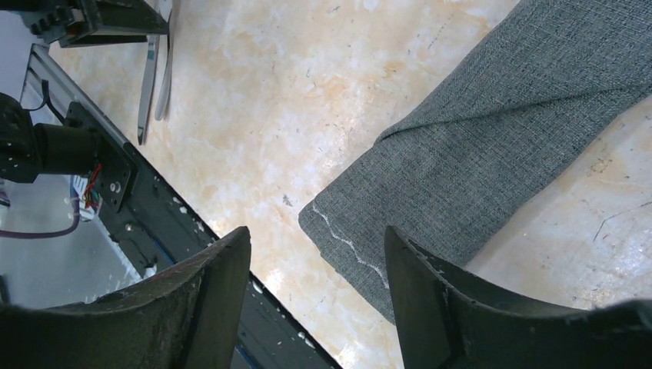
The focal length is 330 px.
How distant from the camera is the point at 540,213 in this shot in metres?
0.185

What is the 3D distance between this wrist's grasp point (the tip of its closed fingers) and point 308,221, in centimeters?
8.1

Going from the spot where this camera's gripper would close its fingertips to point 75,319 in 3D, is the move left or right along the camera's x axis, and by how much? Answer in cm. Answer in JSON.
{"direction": "left", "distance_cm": 2.9}

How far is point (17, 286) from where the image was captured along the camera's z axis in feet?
1.997

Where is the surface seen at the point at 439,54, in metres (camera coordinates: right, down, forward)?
(0.073, -0.086, 0.215)

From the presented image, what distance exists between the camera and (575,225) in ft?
0.580

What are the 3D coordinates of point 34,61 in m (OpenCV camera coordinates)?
(-0.517, -0.222, 0.582)

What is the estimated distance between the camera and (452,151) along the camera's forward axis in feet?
0.605

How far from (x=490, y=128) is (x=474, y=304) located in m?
0.135

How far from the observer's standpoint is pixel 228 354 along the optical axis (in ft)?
0.371

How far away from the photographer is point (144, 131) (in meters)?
0.396

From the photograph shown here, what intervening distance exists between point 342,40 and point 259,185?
0.140 meters

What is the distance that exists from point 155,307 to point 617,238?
209 millimetres

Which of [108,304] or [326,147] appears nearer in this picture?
[108,304]

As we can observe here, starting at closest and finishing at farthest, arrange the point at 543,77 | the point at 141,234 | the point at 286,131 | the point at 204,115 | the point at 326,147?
the point at 543,77 < the point at 326,147 < the point at 286,131 < the point at 204,115 < the point at 141,234

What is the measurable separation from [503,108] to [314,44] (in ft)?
0.527

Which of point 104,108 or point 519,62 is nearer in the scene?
point 519,62

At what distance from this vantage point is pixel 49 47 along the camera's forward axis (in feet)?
1.882

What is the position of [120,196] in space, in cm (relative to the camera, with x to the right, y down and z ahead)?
(-25.6, 1.2, 41.0)

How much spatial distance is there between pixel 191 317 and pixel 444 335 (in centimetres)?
6.0

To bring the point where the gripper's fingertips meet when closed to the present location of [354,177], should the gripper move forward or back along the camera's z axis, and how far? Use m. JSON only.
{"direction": "forward", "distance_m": 0.064}

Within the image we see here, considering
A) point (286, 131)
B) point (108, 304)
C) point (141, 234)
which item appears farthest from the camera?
point (141, 234)

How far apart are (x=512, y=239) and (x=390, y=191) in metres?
0.075

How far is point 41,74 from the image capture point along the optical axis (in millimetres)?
569

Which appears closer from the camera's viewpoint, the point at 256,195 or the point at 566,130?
the point at 566,130

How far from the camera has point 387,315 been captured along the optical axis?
21.1 cm

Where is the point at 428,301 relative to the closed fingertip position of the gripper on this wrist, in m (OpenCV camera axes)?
(0.031, 0.010, -0.062)
